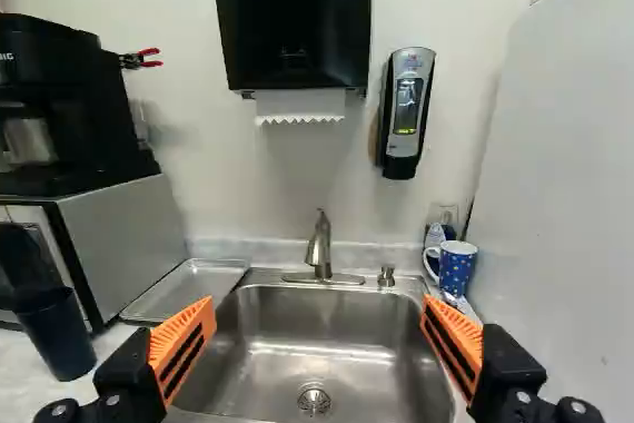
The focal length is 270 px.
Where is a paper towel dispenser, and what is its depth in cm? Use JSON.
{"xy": [296, 30], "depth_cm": 49.6}
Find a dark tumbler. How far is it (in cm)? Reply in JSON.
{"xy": [59, 332], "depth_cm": 46.6}
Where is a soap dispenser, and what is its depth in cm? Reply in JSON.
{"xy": [406, 109], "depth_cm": 64.0}
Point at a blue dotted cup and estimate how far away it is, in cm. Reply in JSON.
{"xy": [457, 266], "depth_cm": 70.3}
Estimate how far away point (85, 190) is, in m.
0.57
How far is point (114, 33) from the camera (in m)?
0.72
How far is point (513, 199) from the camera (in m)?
0.56
